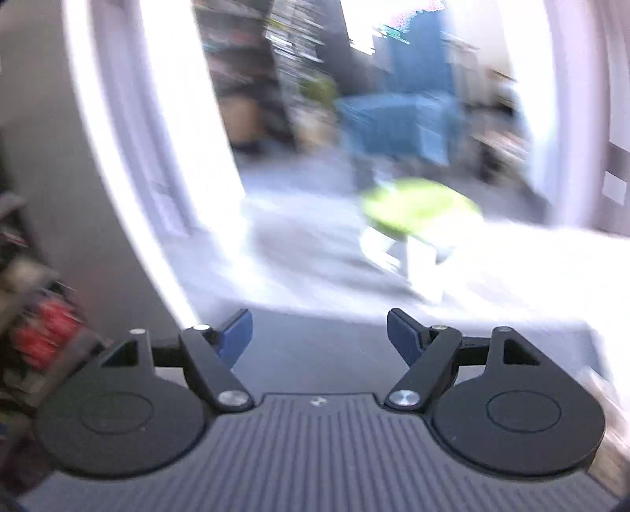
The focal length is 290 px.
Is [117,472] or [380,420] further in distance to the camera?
[380,420]

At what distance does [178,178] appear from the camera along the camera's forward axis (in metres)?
1.39

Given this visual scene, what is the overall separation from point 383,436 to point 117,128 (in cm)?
155.8

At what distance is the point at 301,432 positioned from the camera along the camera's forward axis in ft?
0.16

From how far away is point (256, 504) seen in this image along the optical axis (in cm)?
3.2

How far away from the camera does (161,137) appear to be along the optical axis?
1.26 metres

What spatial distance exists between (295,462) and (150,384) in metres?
0.04

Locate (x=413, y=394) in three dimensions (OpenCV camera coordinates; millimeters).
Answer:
(21, 31, 60)

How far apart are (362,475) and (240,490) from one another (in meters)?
0.02

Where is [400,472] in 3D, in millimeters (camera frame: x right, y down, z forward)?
(14, 36, 39)

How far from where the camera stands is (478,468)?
0.120 feet

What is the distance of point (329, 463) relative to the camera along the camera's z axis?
42 mm

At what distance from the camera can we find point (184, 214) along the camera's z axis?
1494 mm

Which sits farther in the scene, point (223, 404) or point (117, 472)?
point (223, 404)

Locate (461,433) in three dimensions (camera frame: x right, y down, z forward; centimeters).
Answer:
(2.7, 3.4, 4.5)

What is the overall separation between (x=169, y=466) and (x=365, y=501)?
34mm

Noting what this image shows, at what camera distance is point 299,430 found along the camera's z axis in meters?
0.05

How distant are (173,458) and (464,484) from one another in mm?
51

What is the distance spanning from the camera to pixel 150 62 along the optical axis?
1.05m
